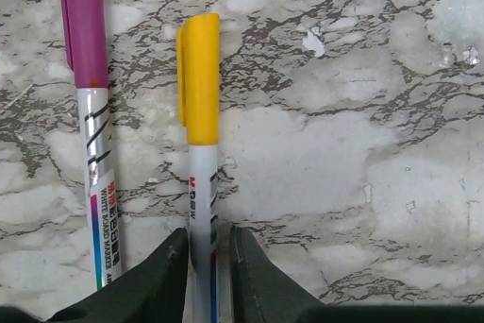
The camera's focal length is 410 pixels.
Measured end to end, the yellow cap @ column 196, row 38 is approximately 40 millimeters.
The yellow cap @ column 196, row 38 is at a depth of 129 millimeters.
